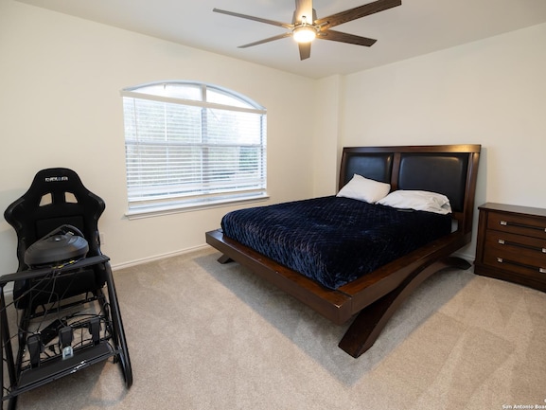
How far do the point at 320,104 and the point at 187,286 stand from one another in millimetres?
3558

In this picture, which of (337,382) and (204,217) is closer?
(337,382)

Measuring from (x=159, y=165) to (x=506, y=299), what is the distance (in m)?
3.83

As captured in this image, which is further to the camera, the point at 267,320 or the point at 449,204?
the point at 449,204

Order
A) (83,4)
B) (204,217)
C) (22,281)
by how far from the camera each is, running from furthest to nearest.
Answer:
(204,217)
(83,4)
(22,281)

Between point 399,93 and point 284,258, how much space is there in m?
3.03

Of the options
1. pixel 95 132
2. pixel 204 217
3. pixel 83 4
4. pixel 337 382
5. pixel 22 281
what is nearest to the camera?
pixel 337 382

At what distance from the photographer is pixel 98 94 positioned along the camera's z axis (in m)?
2.89

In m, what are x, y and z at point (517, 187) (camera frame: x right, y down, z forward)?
(2.64, -0.18, 2.95)

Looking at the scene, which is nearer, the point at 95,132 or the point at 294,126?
the point at 95,132

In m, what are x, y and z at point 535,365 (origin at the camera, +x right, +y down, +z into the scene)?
(1.63, 1.00, 1.69)

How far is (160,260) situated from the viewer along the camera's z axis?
11.3ft

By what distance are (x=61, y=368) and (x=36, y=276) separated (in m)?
0.51

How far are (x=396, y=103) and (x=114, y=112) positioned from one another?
355 centimetres

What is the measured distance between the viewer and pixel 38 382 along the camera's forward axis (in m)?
1.42

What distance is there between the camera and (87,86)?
2.82 metres

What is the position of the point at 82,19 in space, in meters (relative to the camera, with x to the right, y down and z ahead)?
(-1.80, -1.76, 2.73)

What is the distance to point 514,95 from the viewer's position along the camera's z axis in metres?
2.88

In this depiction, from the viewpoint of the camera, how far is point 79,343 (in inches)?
75.0

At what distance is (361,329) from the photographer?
1920 mm

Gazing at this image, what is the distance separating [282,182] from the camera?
4.53 metres

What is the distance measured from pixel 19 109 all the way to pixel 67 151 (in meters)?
0.47

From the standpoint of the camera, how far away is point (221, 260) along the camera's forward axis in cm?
334
